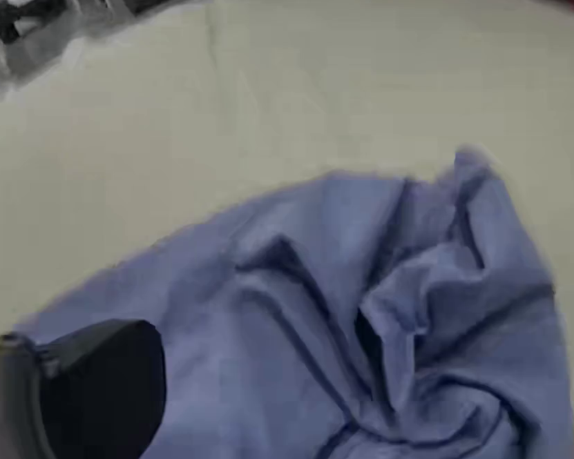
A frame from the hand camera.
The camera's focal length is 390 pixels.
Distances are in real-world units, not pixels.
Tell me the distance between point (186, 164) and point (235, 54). About 22.0 cm.
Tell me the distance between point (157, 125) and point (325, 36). About 25.3 cm.
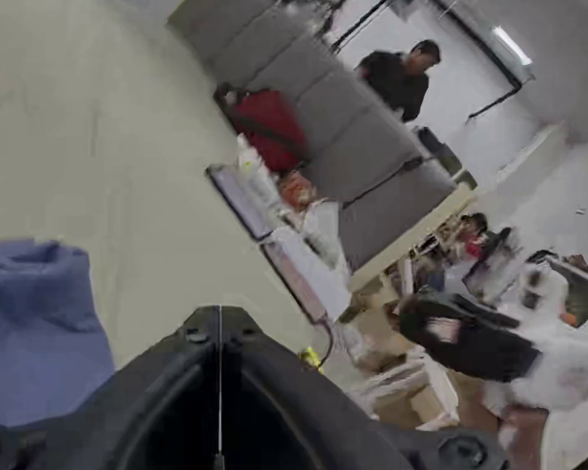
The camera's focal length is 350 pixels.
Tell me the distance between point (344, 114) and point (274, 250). About 49.1 cm.
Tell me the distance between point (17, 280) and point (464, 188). About 100.5 cm.
